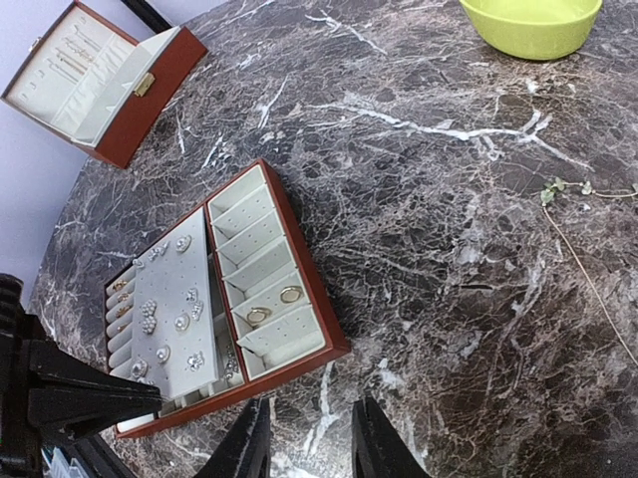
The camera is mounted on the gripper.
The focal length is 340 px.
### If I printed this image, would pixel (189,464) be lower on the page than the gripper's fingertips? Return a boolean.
True

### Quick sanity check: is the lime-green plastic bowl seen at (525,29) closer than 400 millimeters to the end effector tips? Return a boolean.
True

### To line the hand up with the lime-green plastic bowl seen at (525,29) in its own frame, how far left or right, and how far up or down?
135 millimeters to the right; 139 millimeters up

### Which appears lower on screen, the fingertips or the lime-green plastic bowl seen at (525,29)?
The fingertips

